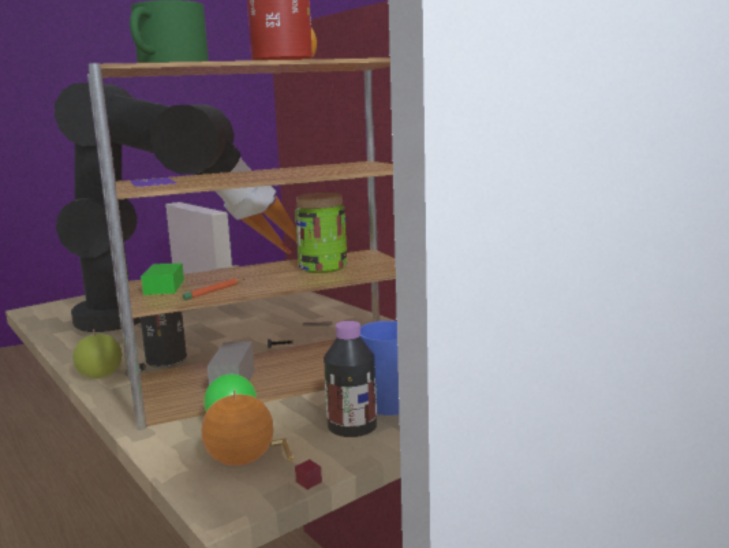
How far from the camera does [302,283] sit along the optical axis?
89.9cm

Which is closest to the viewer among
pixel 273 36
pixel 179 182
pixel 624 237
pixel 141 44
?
pixel 624 237

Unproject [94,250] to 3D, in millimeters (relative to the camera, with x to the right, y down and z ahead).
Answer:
(-498, -43, 1166)

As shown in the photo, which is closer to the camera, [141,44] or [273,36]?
[141,44]

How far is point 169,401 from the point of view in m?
0.887

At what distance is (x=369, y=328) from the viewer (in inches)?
34.65

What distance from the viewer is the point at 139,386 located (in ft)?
2.647

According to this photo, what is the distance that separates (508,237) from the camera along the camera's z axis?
0.307 meters

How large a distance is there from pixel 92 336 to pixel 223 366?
245 millimetres

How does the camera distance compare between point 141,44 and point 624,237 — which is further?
point 141,44

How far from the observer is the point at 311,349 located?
1063 millimetres

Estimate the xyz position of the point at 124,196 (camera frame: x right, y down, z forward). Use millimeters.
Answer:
(-286, -93, 754)

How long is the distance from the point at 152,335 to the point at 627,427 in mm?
771

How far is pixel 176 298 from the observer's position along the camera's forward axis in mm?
847

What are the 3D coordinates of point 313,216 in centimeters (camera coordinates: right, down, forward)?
(-7.4, -8.3, 92.3)

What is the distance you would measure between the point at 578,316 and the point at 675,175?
116 mm

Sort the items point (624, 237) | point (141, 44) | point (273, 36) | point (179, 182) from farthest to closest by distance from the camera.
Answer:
1. point (179, 182)
2. point (273, 36)
3. point (141, 44)
4. point (624, 237)

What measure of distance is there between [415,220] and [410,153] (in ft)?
0.093

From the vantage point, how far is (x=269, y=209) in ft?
3.676

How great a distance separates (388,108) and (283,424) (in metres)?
0.766

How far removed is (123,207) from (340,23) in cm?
62.3

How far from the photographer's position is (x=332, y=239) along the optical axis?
36.83 inches
